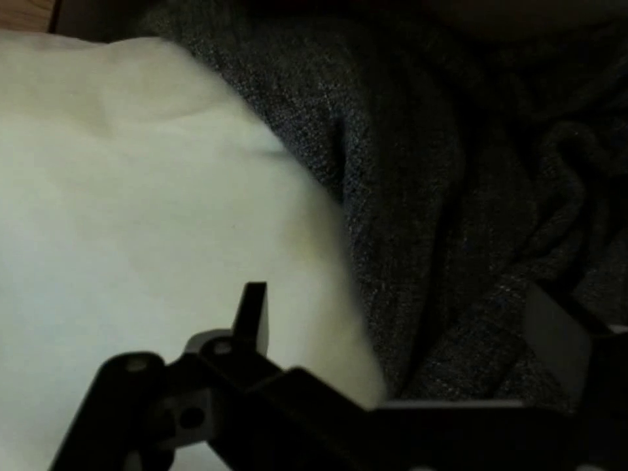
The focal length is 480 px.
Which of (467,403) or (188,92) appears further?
(188,92)

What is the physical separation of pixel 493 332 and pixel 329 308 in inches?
4.27

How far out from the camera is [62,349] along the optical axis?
0.29 m

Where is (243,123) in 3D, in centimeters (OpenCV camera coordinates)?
(-4.1, -6.5, 27.9)

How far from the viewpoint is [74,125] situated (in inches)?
11.05

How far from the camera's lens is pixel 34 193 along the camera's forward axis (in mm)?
279

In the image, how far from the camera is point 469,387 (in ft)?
1.02

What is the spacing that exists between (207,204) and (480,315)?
189mm

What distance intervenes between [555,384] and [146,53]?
0.32 metres

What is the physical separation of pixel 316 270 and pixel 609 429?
0.743 feet

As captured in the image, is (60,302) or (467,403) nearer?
(467,403)

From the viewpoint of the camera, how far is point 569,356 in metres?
0.14

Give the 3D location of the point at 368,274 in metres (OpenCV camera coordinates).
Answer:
(0.034, 0.024, 0.296)

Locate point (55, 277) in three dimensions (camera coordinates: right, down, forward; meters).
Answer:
(-0.154, 0.025, 0.285)

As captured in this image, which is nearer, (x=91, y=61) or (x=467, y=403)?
(x=467, y=403)

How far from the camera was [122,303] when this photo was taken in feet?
0.94

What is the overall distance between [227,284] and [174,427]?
0.18m

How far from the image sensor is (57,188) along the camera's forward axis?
0.28 meters

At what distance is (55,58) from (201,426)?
10.60 inches

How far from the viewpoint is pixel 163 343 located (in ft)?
0.94

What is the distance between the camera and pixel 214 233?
29.1 centimetres
